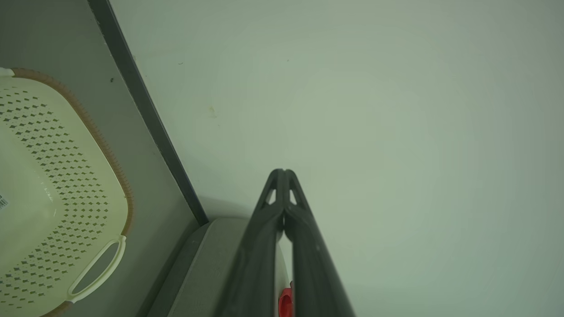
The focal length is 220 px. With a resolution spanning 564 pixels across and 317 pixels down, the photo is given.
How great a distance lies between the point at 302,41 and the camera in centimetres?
44.9

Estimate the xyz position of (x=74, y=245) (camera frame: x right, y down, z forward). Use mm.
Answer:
(-380, 159, 374)

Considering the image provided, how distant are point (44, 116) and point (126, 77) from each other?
28.7cm

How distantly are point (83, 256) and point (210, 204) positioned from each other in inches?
15.83

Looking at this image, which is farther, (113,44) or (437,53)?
(113,44)

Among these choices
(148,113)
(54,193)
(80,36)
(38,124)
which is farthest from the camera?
(148,113)

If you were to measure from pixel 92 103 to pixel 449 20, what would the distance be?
2.399 ft

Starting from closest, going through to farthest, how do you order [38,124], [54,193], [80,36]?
[38,124] → [54,193] → [80,36]

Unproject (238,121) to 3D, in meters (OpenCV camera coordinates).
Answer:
(-0.113, -0.097, 0.579)

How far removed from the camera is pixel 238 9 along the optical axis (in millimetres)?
453

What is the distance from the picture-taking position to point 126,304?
0.522 meters

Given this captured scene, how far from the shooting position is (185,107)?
1.882 feet

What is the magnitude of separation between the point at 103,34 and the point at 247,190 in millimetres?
533

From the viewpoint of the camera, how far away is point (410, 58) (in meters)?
0.409

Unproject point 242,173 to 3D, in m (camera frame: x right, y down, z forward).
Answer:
(-0.118, 0.047, 0.666)

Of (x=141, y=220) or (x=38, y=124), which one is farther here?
(x=141, y=220)

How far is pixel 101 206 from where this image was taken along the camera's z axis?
38.1 cm

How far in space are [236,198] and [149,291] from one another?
0.363 metres

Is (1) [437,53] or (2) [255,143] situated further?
(2) [255,143]

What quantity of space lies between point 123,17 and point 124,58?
0.288 feet

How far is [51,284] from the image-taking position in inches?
12.51

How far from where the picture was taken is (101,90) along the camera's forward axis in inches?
19.57

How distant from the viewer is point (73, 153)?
1.103ft
